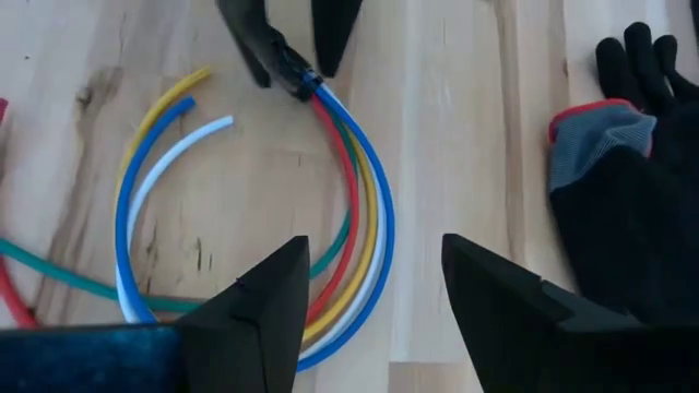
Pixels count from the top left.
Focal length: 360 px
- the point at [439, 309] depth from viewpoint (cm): 19.8
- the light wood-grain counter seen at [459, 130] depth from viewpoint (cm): 22.9
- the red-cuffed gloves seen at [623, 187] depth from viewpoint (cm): 20.9
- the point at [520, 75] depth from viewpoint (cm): 25.0
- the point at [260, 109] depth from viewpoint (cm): 19.7
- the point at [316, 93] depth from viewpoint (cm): 20.4
